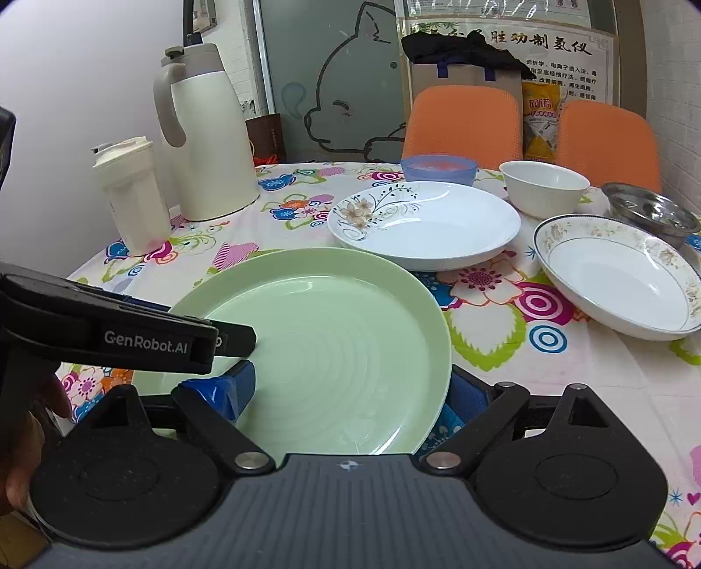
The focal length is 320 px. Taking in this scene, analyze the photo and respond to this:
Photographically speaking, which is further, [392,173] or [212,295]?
[392,173]

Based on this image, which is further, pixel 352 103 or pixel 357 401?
pixel 352 103

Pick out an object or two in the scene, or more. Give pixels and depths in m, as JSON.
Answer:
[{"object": "gold-rimmed plate", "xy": [614, 271], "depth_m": 0.236}, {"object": "flower-printed white plate", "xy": [425, 223], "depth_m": 0.345}]

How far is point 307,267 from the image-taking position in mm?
198

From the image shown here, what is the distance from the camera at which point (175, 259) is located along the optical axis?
0.348 meters

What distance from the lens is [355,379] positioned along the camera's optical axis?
146 millimetres

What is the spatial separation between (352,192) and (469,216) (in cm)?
18.8

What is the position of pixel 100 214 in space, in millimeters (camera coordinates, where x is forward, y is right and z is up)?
(497, -494, 141)

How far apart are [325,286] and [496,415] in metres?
0.134

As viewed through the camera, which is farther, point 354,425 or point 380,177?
point 380,177

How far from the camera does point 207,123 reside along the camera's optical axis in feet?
1.213

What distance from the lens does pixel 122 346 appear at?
0.266 ft

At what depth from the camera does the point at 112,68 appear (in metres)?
0.412

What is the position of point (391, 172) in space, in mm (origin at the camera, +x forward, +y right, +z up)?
(526, 69, 190)

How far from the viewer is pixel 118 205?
1.078ft

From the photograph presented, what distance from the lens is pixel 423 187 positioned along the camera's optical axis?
0.367 meters

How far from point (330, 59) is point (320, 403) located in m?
1.701

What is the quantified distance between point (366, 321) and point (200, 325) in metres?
0.085
